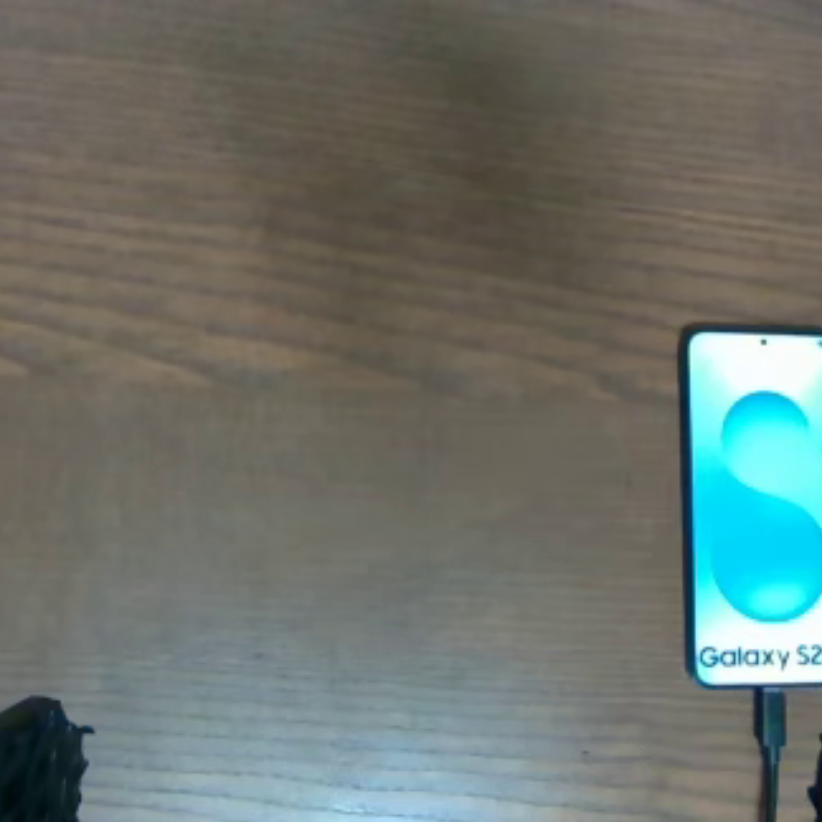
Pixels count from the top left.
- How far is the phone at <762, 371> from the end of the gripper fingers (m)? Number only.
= 0.315
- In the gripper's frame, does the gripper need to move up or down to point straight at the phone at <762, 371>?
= down
